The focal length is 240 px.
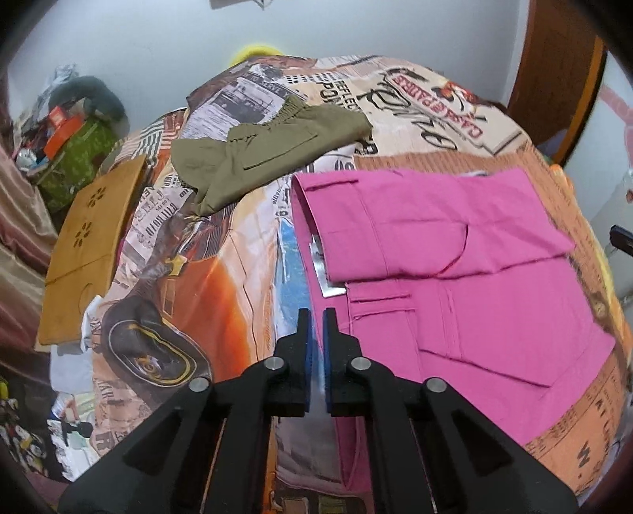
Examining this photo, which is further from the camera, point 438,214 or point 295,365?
point 438,214

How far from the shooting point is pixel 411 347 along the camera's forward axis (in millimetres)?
135

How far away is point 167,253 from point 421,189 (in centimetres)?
31.7

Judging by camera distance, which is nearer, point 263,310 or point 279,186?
point 263,310

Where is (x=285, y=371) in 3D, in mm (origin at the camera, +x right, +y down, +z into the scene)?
(-11, 39, 74)

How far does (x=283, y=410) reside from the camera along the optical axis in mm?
65

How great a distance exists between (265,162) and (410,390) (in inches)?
12.85

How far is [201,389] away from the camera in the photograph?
0.061 metres

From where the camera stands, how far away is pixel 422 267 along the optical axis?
172 mm

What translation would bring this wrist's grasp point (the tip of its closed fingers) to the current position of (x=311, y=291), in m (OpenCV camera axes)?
(-0.004, -0.008, 0.044)

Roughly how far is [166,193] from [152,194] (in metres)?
0.023

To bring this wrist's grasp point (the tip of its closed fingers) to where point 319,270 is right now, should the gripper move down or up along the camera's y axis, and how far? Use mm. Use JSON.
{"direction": "up", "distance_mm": 23}

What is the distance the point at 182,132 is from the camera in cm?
47.1

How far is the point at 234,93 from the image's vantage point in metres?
0.483

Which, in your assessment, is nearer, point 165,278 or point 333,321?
point 333,321

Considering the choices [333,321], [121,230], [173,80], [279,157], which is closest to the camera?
[333,321]

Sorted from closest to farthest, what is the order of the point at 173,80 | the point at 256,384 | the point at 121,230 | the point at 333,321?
1. the point at 256,384
2. the point at 333,321
3. the point at 121,230
4. the point at 173,80

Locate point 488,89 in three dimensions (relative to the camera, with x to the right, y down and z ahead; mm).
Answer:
(1532, -1487, 1381)

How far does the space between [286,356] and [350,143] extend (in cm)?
31.2

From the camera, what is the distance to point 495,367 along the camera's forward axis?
0.120 meters

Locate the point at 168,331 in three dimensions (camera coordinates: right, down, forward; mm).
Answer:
(-155, 80, 209)

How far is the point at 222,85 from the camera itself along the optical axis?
0.489 meters

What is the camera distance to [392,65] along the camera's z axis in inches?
18.70

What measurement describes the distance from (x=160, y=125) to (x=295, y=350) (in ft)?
3.199

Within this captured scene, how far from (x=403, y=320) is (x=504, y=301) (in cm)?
10.1

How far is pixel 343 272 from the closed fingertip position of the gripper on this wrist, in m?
0.050

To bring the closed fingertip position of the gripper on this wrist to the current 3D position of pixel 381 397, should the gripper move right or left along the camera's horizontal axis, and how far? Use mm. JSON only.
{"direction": "right", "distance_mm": 19}
